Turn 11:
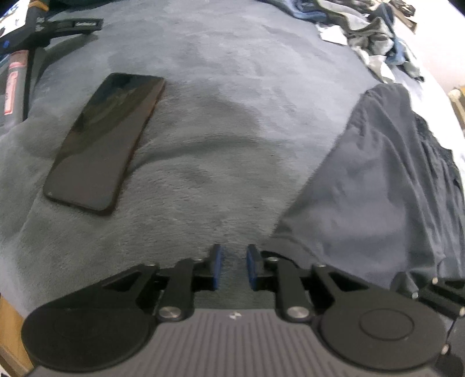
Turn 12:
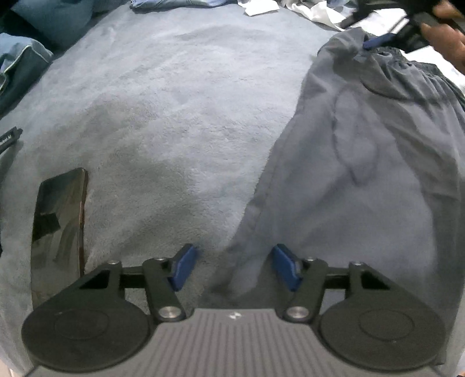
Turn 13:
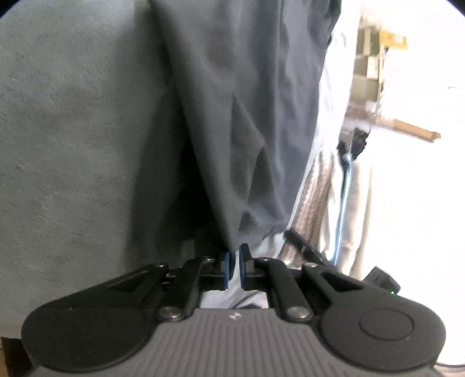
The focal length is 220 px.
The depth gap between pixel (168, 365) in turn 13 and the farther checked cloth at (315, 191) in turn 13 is 453 mm.
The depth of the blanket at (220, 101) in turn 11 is 240 mm.
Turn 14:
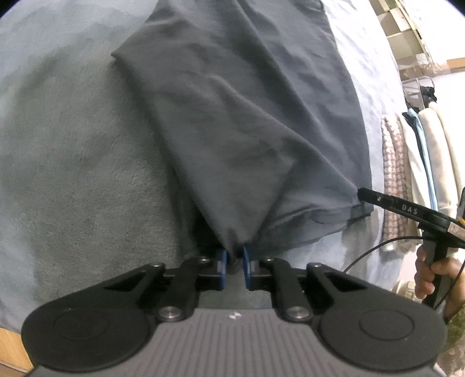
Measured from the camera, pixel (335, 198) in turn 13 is 462 mm away.
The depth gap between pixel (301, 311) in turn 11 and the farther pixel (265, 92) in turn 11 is 203 mm.
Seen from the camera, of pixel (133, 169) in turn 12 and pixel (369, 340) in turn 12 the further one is pixel (133, 169) in turn 12.
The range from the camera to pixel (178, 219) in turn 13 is 155 mm.
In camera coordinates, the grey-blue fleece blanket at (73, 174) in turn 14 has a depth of 112 mm.
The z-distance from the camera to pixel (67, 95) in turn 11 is 196 mm.
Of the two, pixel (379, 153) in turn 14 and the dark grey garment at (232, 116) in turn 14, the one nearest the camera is the dark grey garment at (232, 116) in turn 14.
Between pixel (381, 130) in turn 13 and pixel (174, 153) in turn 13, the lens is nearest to pixel (174, 153) in turn 13.
